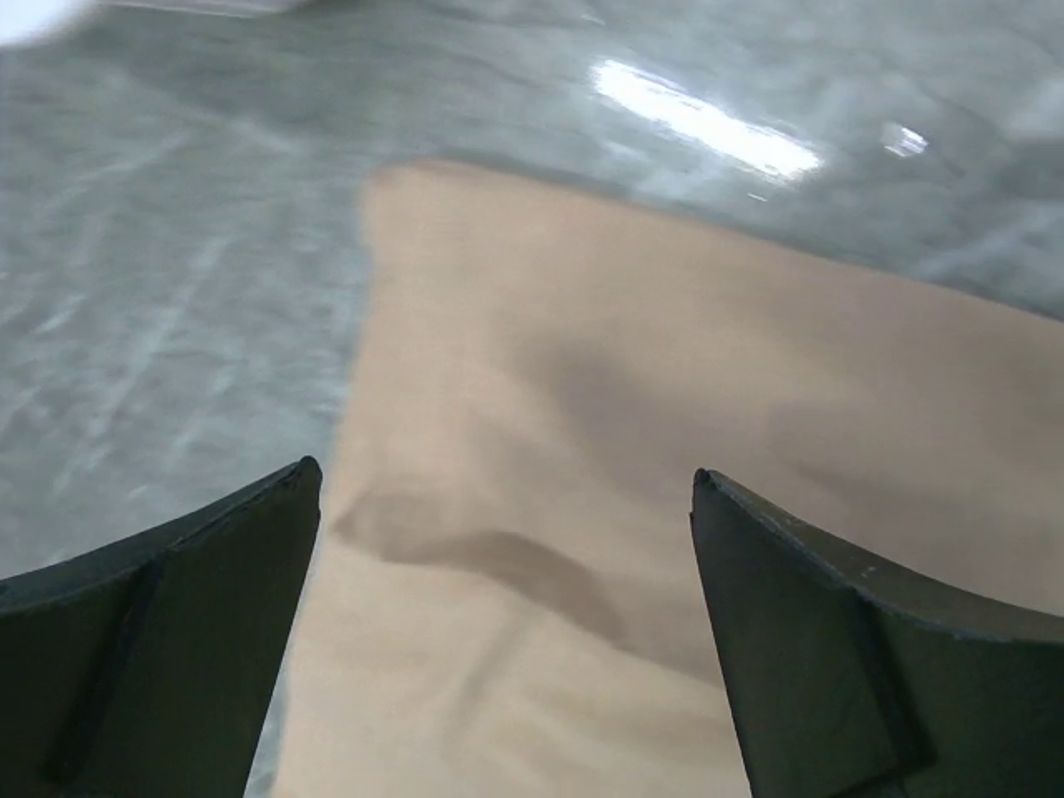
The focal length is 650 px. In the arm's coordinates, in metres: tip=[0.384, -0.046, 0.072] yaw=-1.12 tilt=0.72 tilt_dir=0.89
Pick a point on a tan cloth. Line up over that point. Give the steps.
Tan cloth: at (571, 349)
Spot straight below the gripper: (581, 417)
Offset right in the picture ≈ -0.004 m
Offset up in the picture ≈ 0.021 m
Picture right, in the arm's axes = (cos(yaw), sin(yaw)) = (cos(-1.12), sin(-1.12)) = (0.436, -0.900)
Picture up, in the arm's axes = (-sin(yaw), cos(yaw)) = (0.900, 0.436)
Move = offset right × picture right + offset up × picture up = -0.004 × (0.436, -0.900) + 0.021 × (0.900, 0.436) = (0.017, 0.013) m
Target = tip + move = (0.384, -0.046) + (0.017, 0.013) = (0.401, -0.033) m
Length of the move = √(0.017² + 0.013²) = 0.021 m
Lined up already (within 0.02 m)? 0.021 ≥ 0.02, so no
